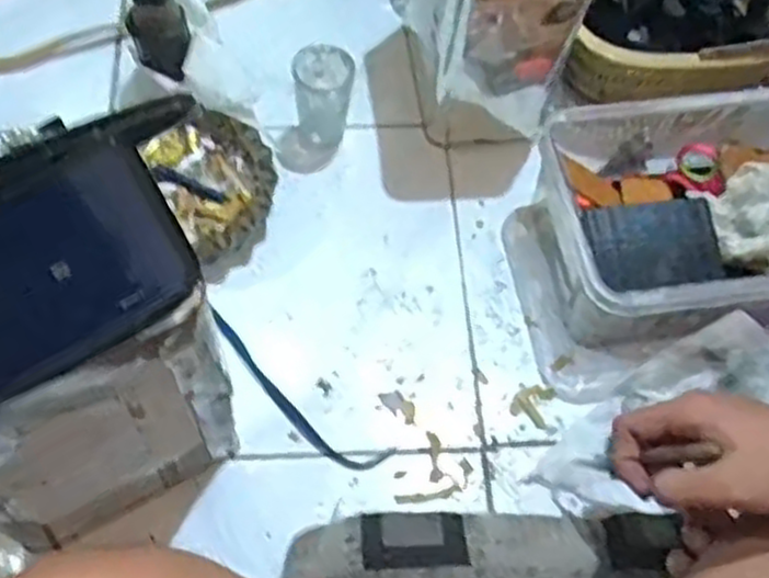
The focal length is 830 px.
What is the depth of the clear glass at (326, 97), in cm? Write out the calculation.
Endpoints: (328, 44), (312, 146)
True size ≈ 8.7 cm
Size in the image = √((328 − 312)² + (146 − 44)²) = 103 px
Depth = focal length × true size / size in the image = 830 × 8.7 / 103 = 70.1 cm
